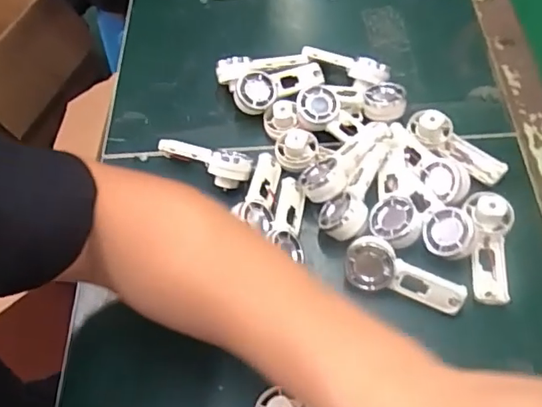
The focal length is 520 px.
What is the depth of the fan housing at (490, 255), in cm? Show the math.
Opposite edges: (490, 191), (490, 305)
Real span: about 9.3 cm
Apparent span = 305 - 191 = 114 px
Distance = focal length * real span / apparent span = 520 * 9.3 / 114 = 42.4 cm
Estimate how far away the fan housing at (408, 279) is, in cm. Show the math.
Opposite edges: (345, 256), (467, 291)
Real span: about 10.0 cm
Apparent span = sqrt((467 - 345)^2 + (291 - 256)^2) = 127 px
Distance = focal length * real span / apparent span = 520 * 10.0 / 127 = 40.9 cm
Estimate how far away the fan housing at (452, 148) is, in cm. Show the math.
Opposite edges: (414, 113), (498, 182)
Real span: about 10.0 cm
Apparent span = sqrt((498 - 414)^2 + (182 - 113)^2) = 109 px
Distance = focal length * real span / apparent span = 520 * 10.0 / 109 = 47.7 cm
